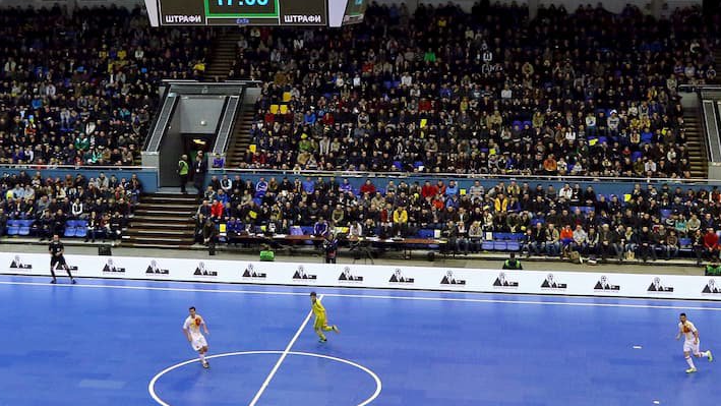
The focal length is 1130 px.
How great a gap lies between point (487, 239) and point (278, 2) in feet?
71.9

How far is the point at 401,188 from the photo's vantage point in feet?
140

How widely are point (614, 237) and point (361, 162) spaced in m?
10.2

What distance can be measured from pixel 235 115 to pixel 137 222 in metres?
7.23

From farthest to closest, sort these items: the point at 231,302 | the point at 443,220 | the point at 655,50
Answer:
the point at 655,50
the point at 443,220
the point at 231,302

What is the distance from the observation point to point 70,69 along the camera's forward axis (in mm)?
51715

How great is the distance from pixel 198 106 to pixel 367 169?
10.1 m

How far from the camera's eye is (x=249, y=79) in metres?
49.9

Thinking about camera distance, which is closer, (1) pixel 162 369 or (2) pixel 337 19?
(2) pixel 337 19

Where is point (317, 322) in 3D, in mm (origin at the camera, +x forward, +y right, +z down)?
(29419, -1124, 3120)

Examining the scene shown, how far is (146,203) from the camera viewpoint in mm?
44224

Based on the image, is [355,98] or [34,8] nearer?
[355,98]

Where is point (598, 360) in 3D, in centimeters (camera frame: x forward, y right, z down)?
(2841, 597, 397)

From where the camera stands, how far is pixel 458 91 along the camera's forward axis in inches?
1879

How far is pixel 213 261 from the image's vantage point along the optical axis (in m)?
37.3

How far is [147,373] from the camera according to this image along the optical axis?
26770 mm

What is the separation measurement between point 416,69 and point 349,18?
28.9 metres

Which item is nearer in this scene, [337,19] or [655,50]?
[337,19]

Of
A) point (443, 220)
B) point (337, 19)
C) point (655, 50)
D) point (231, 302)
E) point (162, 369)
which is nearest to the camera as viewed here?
point (337, 19)

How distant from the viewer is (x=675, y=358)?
93.7 ft

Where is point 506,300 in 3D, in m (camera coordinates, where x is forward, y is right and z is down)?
(35.14, 4.54, 3.05)

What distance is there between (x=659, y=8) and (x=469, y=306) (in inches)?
932

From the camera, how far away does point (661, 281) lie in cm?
3532
